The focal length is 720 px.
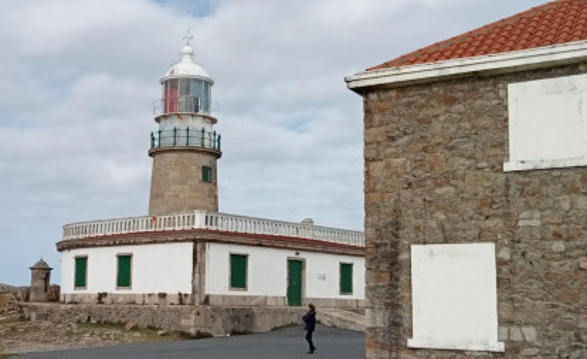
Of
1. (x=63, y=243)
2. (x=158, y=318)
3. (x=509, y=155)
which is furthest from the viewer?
(x=63, y=243)

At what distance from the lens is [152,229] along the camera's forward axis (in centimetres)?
2742

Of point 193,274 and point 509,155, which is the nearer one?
point 509,155

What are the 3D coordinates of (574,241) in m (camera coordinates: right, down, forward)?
(4.00, 0.91, 10.72)

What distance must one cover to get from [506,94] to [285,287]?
1858 cm

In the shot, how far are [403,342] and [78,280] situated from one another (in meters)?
20.8

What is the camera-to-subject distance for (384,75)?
39.9 feet

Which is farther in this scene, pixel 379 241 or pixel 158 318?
pixel 158 318

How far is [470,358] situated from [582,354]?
155 cm

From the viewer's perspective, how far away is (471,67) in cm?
1159

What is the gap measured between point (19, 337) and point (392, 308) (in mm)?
17870

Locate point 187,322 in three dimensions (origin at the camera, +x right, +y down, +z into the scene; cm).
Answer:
(-369, 501, 2461)

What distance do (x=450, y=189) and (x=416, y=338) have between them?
241 centimetres

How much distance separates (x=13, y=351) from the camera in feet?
69.7

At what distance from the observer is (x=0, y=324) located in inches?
1089

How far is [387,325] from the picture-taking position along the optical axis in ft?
38.6

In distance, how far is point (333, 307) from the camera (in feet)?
101

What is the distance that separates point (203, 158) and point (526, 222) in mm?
21376

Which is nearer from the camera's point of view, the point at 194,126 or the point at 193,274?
the point at 193,274

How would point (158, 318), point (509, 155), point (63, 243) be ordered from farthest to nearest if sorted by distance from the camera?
point (63, 243), point (158, 318), point (509, 155)

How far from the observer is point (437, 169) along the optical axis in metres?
11.7

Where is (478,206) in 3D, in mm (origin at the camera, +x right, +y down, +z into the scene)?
(2816, 430, 11384)

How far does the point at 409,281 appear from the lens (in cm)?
1170
